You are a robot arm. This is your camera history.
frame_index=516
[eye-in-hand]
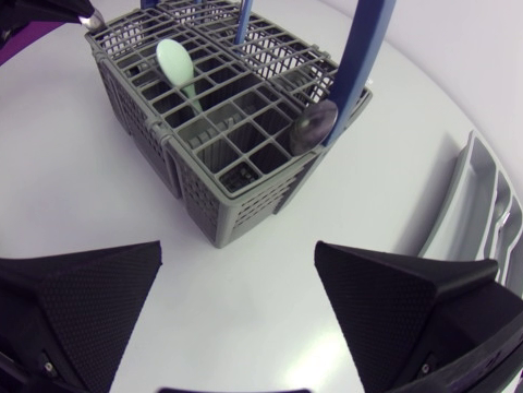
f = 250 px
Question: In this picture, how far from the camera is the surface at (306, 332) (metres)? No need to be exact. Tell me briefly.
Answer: 0.20 m.

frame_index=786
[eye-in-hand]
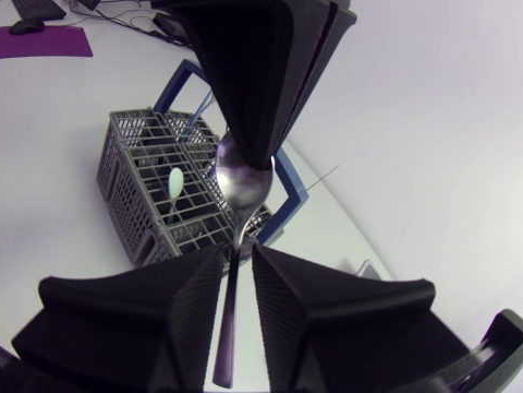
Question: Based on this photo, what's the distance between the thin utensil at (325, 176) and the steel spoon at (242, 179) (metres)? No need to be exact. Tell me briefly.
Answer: Just about 0.73 m.

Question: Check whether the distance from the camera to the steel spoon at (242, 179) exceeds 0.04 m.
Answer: Yes.

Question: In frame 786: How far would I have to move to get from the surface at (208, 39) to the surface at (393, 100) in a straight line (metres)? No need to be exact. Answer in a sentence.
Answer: They're about 0.72 m apart.

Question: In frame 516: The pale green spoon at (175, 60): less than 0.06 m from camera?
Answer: No.

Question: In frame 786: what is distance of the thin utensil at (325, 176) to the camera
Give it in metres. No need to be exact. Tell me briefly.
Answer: Around 0.80 m.

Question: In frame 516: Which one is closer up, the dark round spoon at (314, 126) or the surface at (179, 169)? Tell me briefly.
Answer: the dark round spoon at (314, 126)

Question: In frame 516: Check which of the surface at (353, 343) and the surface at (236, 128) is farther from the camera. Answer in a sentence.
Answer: It would be the surface at (236, 128).

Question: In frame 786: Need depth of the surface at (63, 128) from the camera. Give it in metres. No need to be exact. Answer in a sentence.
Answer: It's roughly 0.31 m from the lens.

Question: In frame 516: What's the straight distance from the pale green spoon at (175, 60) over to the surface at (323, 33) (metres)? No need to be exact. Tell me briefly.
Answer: Best guess: 0.45 m.

